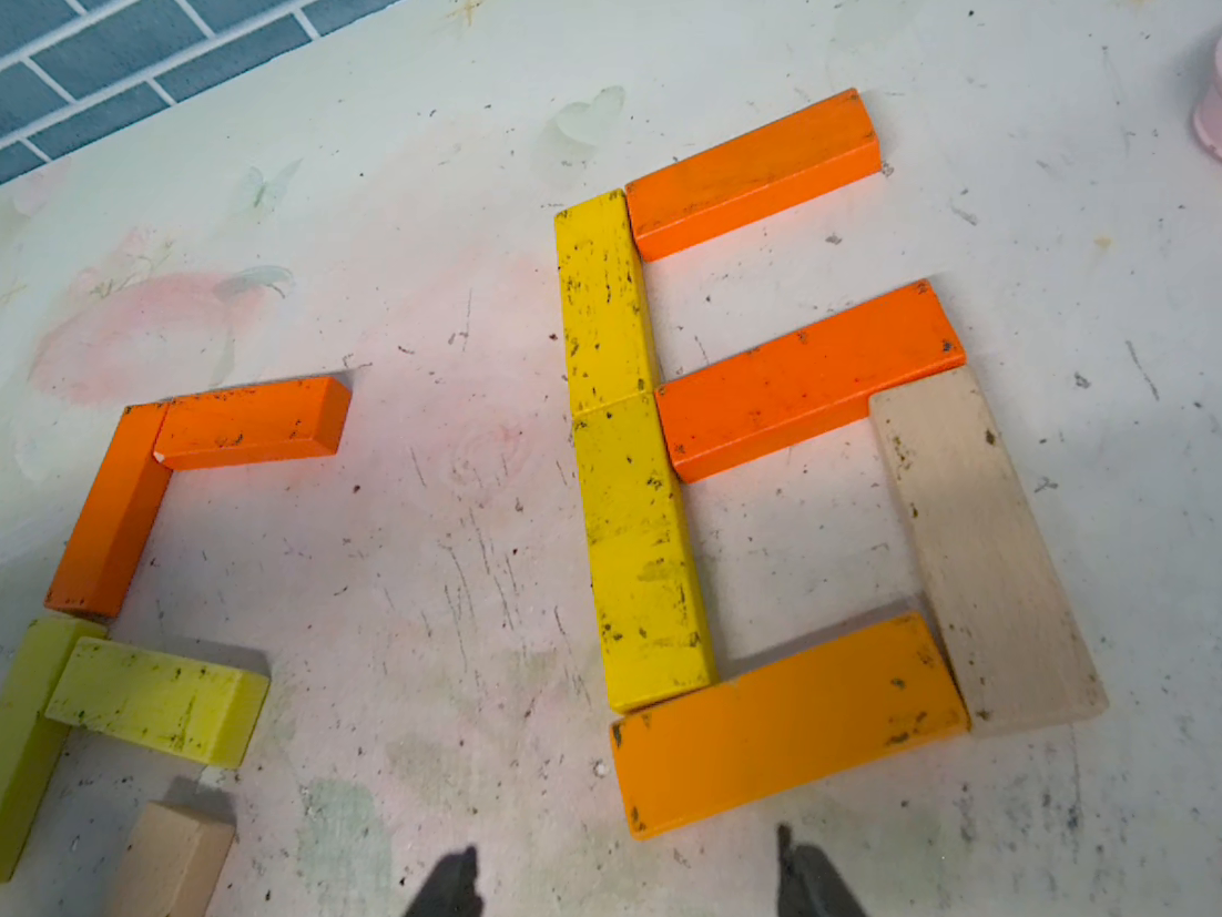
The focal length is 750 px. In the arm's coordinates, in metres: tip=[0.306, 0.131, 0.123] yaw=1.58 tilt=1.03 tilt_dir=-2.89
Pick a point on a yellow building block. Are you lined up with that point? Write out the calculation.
Yellow building block: pixel (647, 591)
Where the gripper would land if lowered straight down: (778, 894)
Gap right in the image ≈ -0.027 m
Gap up in the image ≈ 0.071 m
Image right, in the arm's axes = (cos(yaw), sin(yaw)) = (cos(1.58), sin(1.58)) = (-0.009, 1.000)
Image up, in the arm's axes = (-sin(yaw), cos(yaw)) = (-1.000, -0.009)
Move = gap right × image right + gap up × image up = -0.027 × (-0.009, 1.000) + 0.071 × (-1.000, -0.009) = (-0.071, -0.028) m
New position = tip + move = (0.306, 0.131) + (-0.071, -0.028) = (0.235, 0.103) m
Length of the move = √((-0.071)² + (-0.028)²) = 0.076 m
Lined up (within 0.02 m)? 0.076 ≥ 0.02, so no
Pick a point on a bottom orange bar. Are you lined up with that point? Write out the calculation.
Bottom orange bar: pixel (861, 698)
Where the gripper would land if lowered straight down: (778, 894)
Gap right in the image ≈ 0.027 m
Gap up in the image ≈ 0.040 m
Image right, in the arm's axes = (cos(yaw), sin(yaw)) = (cos(1.58), sin(1.58)) = (-0.009, 1.000)
Image up, in the arm's axes = (-sin(yaw), cos(yaw)) = (-1.000, -0.009)
Move = gap right × image right + gap up × image up = 0.027 × (-0.009, 1.000) + 0.040 × (-1.000, -0.009) = (-0.040, 0.027) m
New position = tip + move = (0.306, 0.131) + (-0.040, 0.027) = (0.266, 0.158) m
Length of the move = √((-0.040)² + 0.027²) = 0.048 m
Lined up (within 0.02 m)? 0.048 ≥ 0.02, so no
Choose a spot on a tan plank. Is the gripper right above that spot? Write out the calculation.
Tan plank: pixel (1024, 665)
Where the gripper would land if lowered straight down: (778, 894)
Gap right in the image ≈ 0.064 m
Gap up in the image ≈ 0.043 m
Image right, in the arm's axes = (cos(yaw), sin(yaw)) = (cos(1.58), sin(1.58)) = (-0.009, 1.000)
Image up, in the arm's axes = (-sin(yaw), cos(yaw)) = (-1.000, -0.009)
Move = gap right × image right + gap up × image up = 0.064 × (-0.009, 1.000) + 0.043 × (-1.000, -0.009) = (-0.044, 0.064) m
New position = tip + move = (0.306, 0.131) + (-0.044, 0.064) = (0.262, 0.195) m
Length of the move = √((-0.044)² + 0.064²) = 0.078 m
Lined up (within 0.02 m)? 0.078 ≥ 0.02, so no
